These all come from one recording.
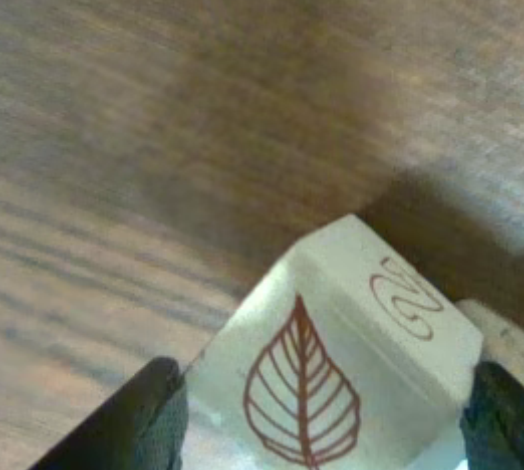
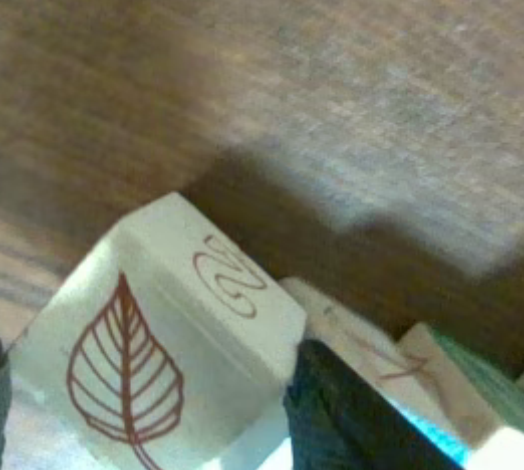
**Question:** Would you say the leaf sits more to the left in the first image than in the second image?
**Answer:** No.

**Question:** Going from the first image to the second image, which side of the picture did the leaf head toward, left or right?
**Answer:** Left.

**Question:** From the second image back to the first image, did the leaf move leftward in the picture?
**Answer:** No.

